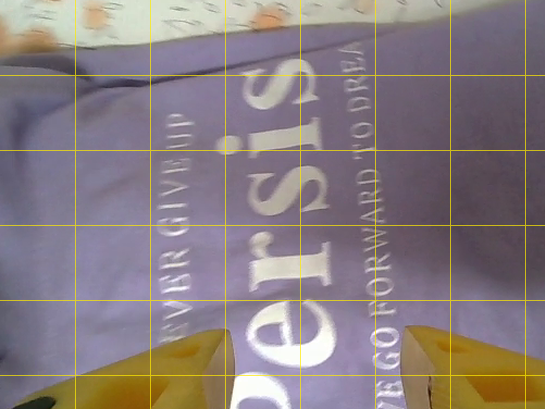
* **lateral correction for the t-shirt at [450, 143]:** right
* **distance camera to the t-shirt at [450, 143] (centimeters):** 18
